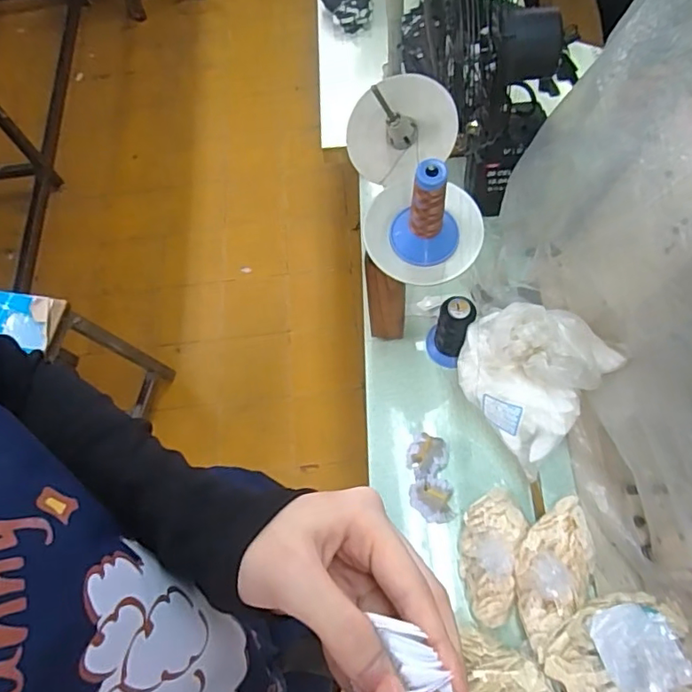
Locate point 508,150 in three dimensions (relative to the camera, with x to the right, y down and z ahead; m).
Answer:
(0.209, -0.252, 0.696)

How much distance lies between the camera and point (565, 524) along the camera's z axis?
1.918 feet

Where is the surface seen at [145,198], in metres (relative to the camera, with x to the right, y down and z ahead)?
(-0.632, -0.469, 1.764)

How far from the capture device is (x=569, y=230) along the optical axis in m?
0.623

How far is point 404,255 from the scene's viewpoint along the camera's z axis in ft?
1.915

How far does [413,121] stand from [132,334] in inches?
50.41

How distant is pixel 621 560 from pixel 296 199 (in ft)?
4.605

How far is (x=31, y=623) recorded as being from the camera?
21.0cm

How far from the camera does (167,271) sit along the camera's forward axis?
1.690m

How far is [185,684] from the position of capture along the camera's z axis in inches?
10.67

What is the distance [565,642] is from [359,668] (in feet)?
1.462

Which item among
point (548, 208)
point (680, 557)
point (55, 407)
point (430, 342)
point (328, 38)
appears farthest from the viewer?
point (328, 38)

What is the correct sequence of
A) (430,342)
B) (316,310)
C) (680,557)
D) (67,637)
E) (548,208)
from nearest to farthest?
1. (67,637)
2. (680,557)
3. (548,208)
4. (430,342)
5. (316,310)

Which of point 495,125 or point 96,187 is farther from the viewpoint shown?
point 96,187

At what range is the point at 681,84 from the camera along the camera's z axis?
1.523 feet

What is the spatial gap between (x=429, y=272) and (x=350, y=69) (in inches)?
23.42

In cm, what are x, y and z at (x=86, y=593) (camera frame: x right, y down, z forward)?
(-10.4, 9.9, 22.9)

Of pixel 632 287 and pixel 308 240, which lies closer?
pixel 632 287

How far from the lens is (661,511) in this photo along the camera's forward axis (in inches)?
24.02

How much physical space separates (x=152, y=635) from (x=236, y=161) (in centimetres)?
175.0

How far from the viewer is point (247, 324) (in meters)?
1.626

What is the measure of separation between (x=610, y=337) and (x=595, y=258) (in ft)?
0.302

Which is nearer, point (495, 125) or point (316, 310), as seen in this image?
point (495, 125)
